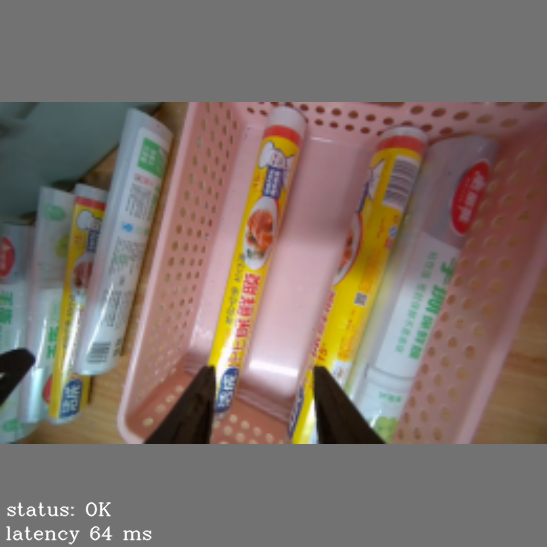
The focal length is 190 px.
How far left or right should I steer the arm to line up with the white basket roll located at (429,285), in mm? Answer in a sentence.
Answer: I'd say 128 mm to the right.
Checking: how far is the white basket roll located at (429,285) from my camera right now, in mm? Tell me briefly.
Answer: About 153 mm.
